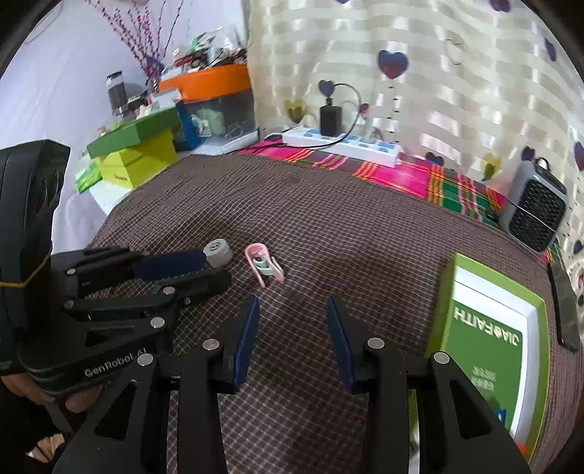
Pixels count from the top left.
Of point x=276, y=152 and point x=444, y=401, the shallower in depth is point x=444, y=401.
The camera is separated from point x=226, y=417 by 12cm.
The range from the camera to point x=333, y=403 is 13cm.
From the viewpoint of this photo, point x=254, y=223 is 27cm away.
